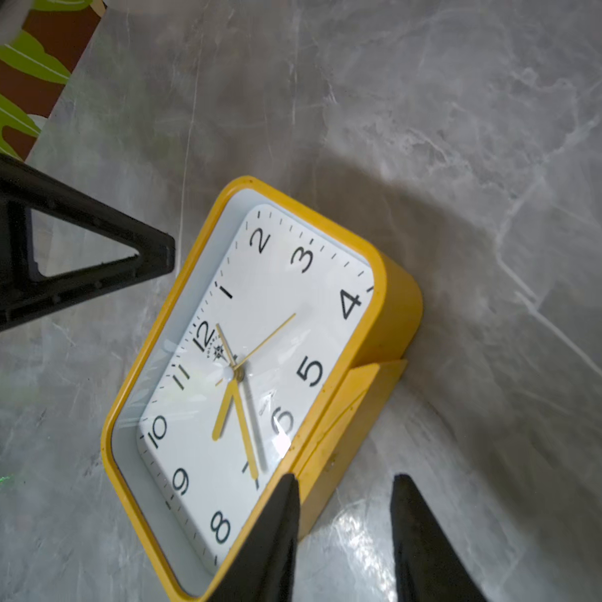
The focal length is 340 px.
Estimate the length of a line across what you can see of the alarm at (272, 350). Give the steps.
Actual span ≈ 14.3 cm
Edges: (154, 567), (341, 227)
Span in the image = √((341 - 154)² + (567 - 227)²) = 388 px
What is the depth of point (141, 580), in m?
0.193
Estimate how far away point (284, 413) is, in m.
0.133
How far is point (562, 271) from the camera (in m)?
0.123
